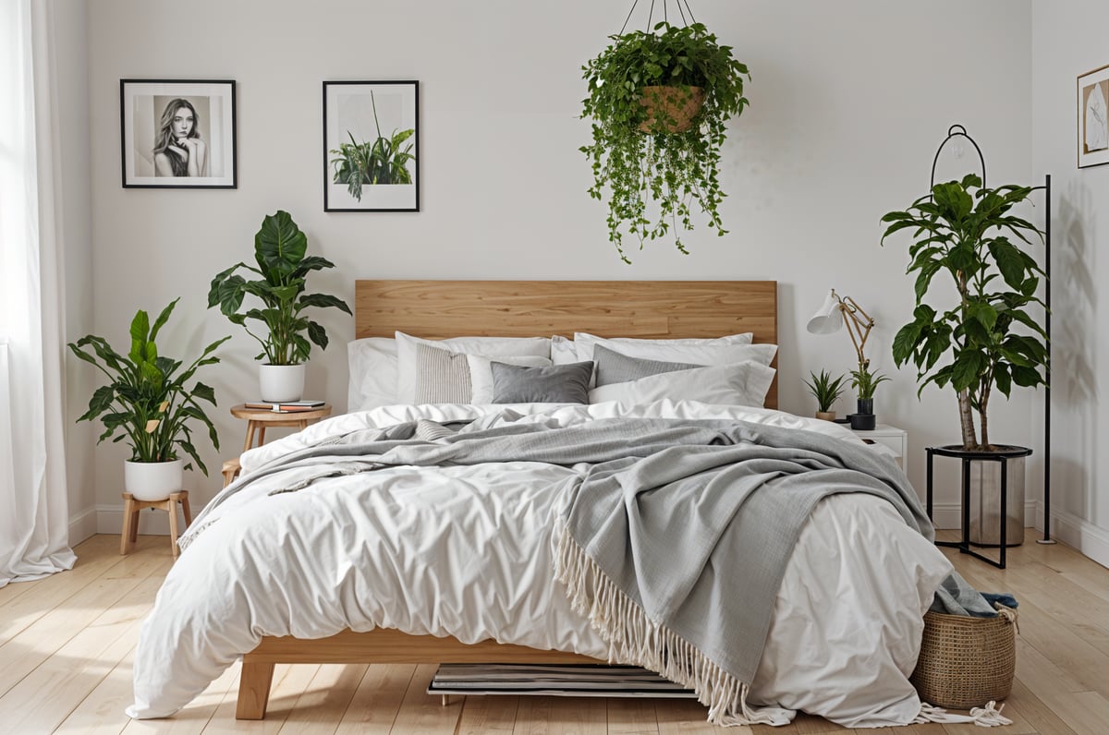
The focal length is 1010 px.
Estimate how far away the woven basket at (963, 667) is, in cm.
264.3
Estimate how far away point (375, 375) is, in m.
4.71
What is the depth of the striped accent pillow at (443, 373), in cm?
439.5
